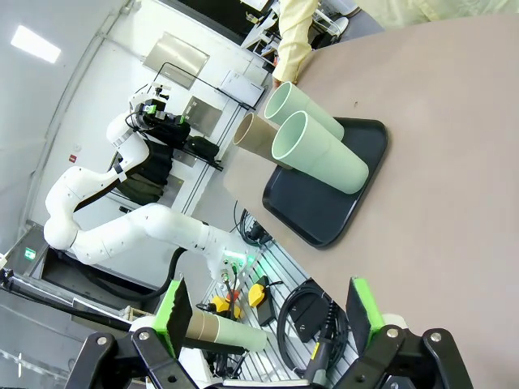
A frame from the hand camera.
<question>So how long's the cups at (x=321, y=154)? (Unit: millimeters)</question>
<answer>~173 millimeters.</answer>
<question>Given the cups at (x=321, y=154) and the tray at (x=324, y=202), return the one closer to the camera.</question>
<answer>The cups.</answer>
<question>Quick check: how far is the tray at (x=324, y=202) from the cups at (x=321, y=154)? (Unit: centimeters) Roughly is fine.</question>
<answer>~16 centimeters.</answer>
